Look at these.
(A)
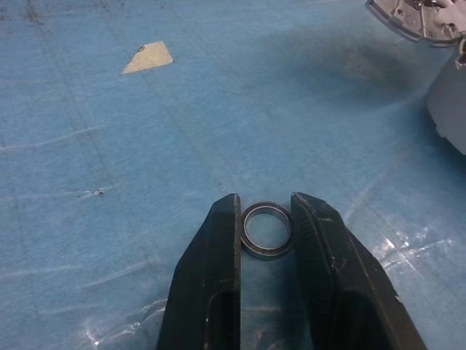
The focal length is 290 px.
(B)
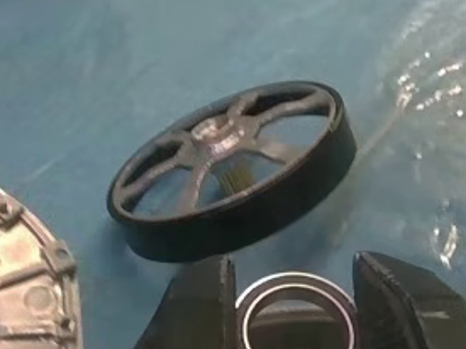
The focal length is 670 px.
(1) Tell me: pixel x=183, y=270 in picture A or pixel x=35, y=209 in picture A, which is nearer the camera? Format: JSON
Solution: {"estimate": "pixel x=183, y=270 in picture A"}
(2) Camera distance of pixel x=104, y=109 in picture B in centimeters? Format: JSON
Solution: {"estimate_cm": 31.1}
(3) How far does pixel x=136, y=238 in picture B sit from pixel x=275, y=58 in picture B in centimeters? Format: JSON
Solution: {"estimate_cm": 15.8}
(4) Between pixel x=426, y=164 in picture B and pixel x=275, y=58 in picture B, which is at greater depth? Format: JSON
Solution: {"estimate": "pixel x=275, y=58 in picture B"}
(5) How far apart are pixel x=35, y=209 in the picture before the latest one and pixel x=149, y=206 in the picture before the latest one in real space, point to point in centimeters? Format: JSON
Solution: {"estimate_cm": 4.0}
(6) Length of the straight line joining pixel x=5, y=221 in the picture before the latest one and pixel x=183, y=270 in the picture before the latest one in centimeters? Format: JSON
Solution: {"estimate_cm": 7.1}
